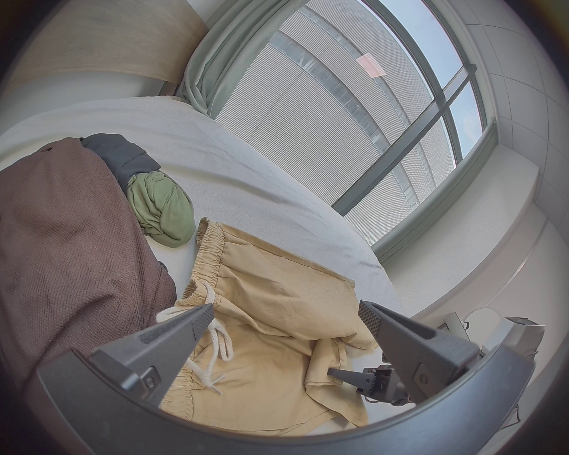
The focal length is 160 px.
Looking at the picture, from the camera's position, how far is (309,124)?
101.6 centimetres

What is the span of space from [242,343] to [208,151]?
0.534 metres

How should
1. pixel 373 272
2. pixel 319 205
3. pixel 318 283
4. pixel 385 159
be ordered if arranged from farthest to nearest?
pixel 385 159 → pixel 319 205 → pixel 373 272 → pixel 318 283

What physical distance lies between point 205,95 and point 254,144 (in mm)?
485

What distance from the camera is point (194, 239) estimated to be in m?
0.226

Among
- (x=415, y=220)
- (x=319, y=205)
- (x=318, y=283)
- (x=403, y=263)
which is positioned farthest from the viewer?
(x=403, y=263)

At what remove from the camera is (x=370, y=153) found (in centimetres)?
119.4

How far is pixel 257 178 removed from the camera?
22.71 inches

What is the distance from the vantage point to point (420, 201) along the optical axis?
143.9 cm

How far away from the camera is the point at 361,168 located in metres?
1.282

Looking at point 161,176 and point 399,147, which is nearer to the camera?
point 161,176

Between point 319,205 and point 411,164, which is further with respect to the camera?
point 411,164

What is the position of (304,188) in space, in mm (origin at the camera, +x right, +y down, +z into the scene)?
(148, -284, 1115)

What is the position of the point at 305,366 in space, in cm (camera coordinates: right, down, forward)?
(3.3, 21.2, 18.7)

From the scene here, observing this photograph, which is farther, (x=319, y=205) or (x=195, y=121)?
(x=319, y=205)

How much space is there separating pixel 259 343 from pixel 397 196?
178.4 cm

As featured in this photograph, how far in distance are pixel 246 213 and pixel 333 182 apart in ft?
3.866

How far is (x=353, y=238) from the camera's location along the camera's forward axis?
3.417ft

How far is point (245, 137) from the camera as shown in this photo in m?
1.027

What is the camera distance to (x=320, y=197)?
1426mm

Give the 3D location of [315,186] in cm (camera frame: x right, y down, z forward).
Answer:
(27.8, -36.4, 135.5)

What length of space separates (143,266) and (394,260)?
89.80 inches

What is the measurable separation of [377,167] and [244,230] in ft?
4.612
